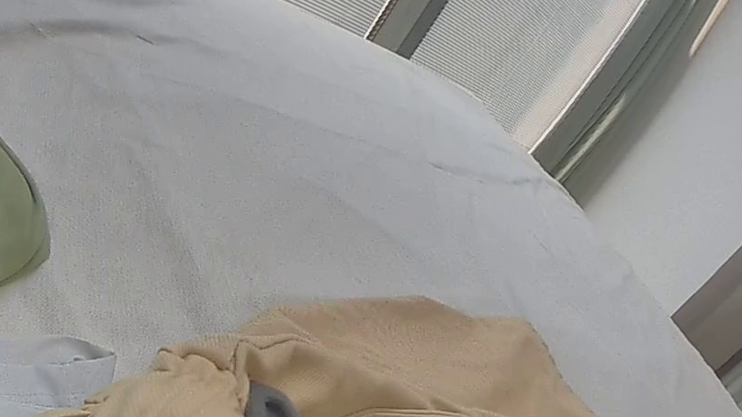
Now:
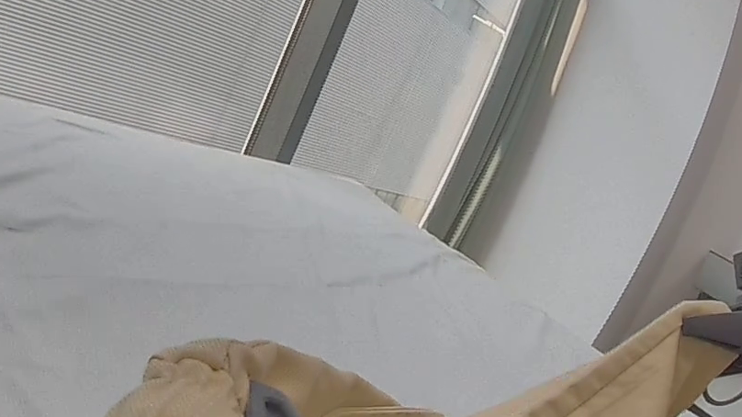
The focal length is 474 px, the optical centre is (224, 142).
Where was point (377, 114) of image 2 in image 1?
[507, 30]
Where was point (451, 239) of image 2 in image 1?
[557, 172]
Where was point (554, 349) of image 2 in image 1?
[634, 299]
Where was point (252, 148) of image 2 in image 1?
[374, 36]
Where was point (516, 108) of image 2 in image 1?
[650, 60]
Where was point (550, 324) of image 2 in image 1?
[634, 278]
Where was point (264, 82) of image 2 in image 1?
out of view
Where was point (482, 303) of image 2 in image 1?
[574, 234]
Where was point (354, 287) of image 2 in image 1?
[456, 175]
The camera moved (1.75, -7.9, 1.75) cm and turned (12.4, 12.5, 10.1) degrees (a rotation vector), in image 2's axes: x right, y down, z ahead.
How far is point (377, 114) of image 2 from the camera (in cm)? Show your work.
In image 1: (507, 30)
Lens distortion: too large to triangulate
Depth by eye ≈ 173.7 cm
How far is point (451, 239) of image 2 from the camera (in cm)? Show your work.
In image 1: (557, 172)
Lens distortion: too large to triangulate
Depth by eye ≈ 195.3 cm
